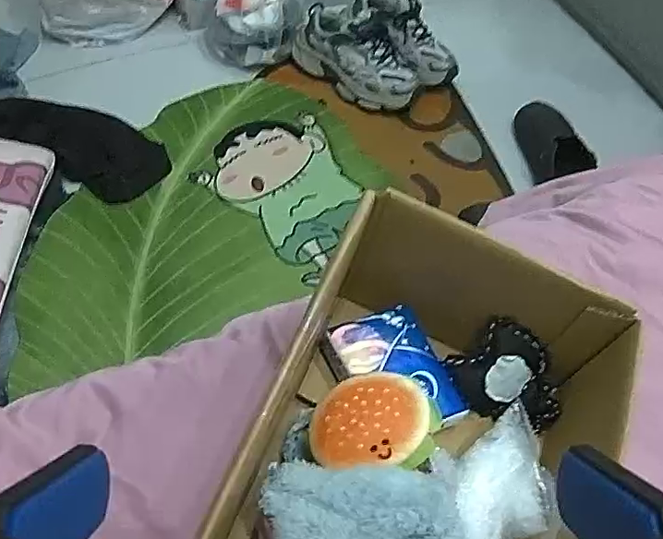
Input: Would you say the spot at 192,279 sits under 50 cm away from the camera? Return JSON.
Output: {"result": false}
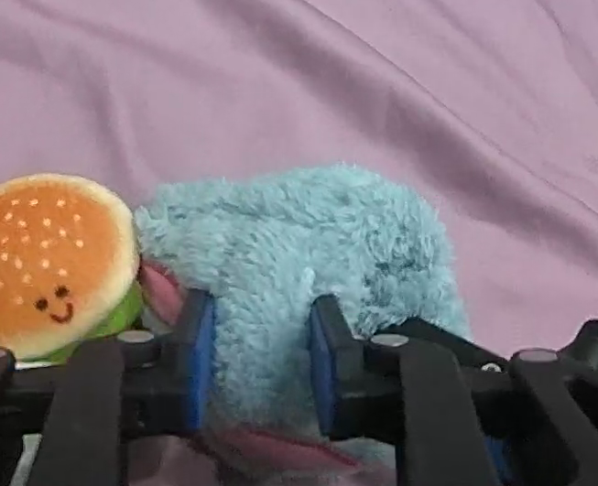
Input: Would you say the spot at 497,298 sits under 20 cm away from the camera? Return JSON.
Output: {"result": false}
